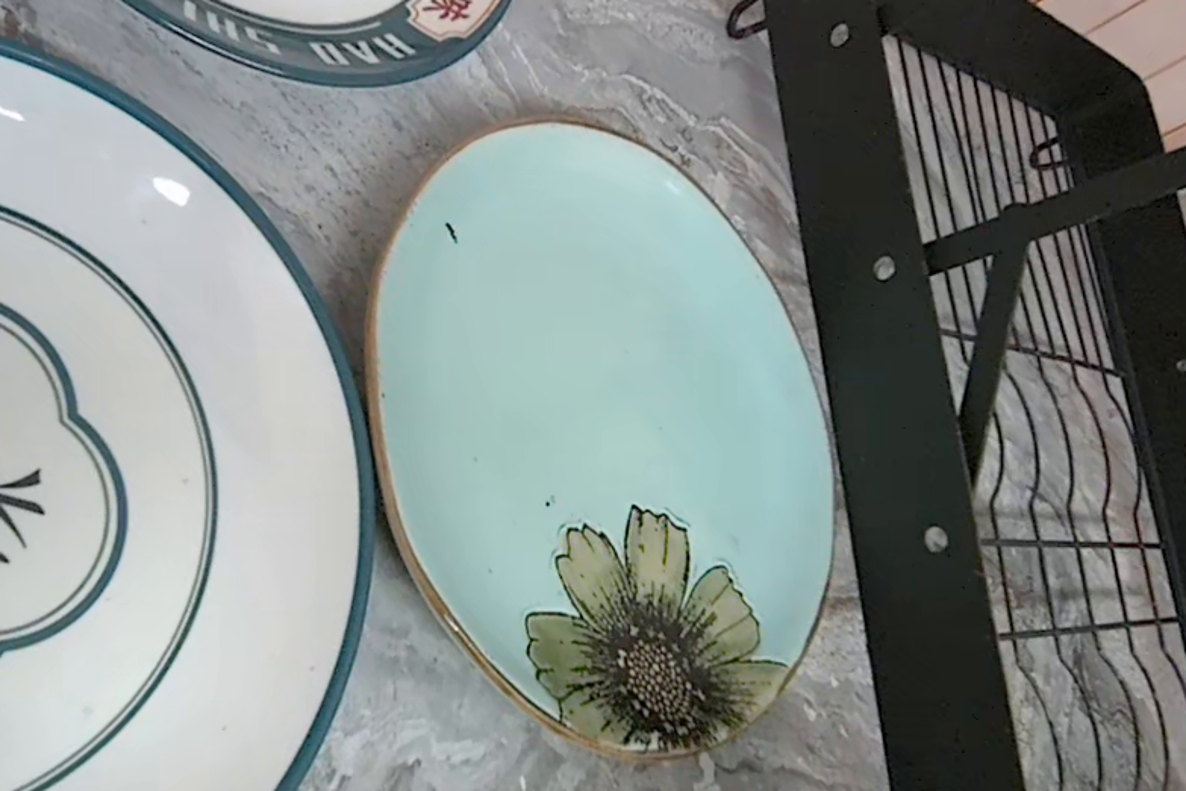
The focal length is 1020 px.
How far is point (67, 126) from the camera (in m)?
0.25
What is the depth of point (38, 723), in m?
0.23
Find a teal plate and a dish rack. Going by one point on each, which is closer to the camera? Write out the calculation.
Teal plate: pixel (594, 400), depth ~ 35.0 cm
Dish rack: pixel (1048, 456), depth ~ 51.2 cm
Depths: 35.0 < 51.2
Closer to the camera: teal plate
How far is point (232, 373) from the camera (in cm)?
26.8
